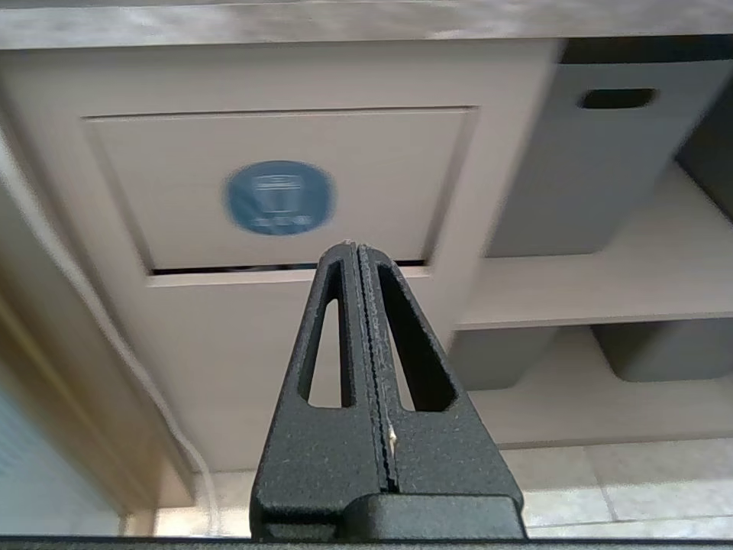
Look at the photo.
| gripper opening for the sticker | 0.098 m. |
| the sticker depth estimate | 0.454 m. |
